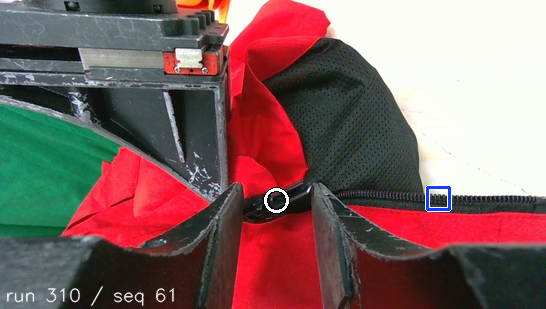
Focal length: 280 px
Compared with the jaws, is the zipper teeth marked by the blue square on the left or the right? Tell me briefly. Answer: For the zipper teeth marked by the blue square, it's right.
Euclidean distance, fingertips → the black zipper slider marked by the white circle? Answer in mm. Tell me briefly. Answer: About 6 mm.
